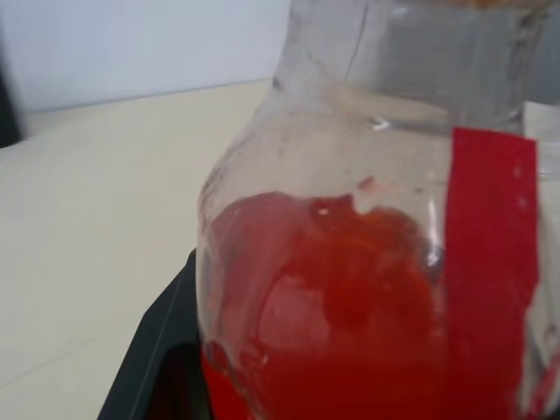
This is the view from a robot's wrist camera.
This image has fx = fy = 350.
Find the drink and give the pixel.
Answer: 350,306
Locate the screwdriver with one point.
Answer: I don't see the screwdriver anywhere in the frame.
The point at 379,368 — depth? (in centimetres) Use a full sentence.
Answer: In this image, the depth of the point at 379,368 is roughly 6.2 centimeters.
